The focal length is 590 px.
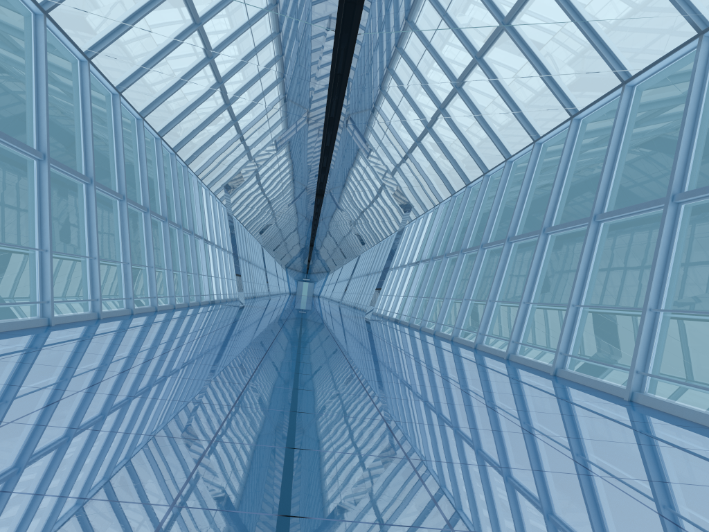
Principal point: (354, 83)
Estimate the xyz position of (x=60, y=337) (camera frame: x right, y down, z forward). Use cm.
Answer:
(-335, 289, 668)

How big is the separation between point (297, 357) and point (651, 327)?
13.4 feet

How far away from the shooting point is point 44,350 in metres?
5.49

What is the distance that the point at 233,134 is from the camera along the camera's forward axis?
13471 mm

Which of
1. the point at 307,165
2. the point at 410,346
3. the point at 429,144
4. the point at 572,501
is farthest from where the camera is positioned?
the point at 307,165

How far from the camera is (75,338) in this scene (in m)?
6.70

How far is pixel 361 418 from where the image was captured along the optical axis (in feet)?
12.9

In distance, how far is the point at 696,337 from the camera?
108 ft

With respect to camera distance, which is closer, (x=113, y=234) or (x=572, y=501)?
(x=572, y=501)

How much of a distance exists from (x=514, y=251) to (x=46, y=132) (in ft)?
80.4

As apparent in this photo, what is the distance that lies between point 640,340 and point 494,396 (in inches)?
79.5

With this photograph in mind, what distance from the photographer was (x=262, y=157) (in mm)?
15039

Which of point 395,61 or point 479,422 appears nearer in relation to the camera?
point 479,422

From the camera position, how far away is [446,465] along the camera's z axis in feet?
9.73

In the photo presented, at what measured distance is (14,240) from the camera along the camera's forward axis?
2779 cm

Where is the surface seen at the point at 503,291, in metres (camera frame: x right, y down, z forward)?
(6.82, 9.59, 26.93)

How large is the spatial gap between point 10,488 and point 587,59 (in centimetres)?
791

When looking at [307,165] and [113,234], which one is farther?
[113,234]

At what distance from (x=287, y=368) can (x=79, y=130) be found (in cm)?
2870

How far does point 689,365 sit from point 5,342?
120 ft

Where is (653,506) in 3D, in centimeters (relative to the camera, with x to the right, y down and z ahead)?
(135, 191, 264)

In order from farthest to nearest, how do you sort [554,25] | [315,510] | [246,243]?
[246,243], [554,25], [315,510]

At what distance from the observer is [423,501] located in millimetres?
2393
